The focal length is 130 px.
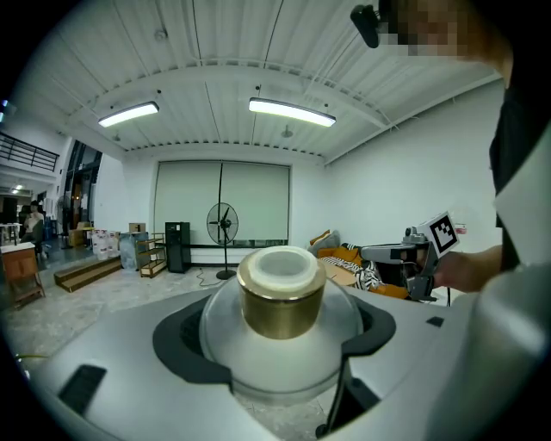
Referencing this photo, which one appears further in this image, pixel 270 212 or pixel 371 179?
pixel 270 212

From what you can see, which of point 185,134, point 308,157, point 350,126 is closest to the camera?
point 350,126

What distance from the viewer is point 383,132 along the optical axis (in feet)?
5.710

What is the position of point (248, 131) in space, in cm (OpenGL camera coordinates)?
(-60.6, 189.7, -237.7)

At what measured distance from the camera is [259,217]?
10.867ft

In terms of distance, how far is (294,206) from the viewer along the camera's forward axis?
3321mm

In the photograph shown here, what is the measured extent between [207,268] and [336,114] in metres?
4.093

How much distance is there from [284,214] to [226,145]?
228.4 cm

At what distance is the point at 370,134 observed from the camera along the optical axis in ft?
5.976

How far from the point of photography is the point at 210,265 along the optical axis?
2887 mm

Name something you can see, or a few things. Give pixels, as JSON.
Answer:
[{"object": "container", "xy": [281, 302]}]

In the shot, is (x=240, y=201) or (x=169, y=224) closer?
(x=169, y=224)

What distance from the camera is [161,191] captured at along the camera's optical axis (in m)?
2.708

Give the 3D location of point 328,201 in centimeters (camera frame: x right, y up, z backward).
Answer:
(144.8, 58.7, -352.7)

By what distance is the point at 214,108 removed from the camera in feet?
5.378

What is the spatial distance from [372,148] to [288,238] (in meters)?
2.854

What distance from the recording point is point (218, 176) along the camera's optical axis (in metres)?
3.061

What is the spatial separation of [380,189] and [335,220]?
1.426 metres
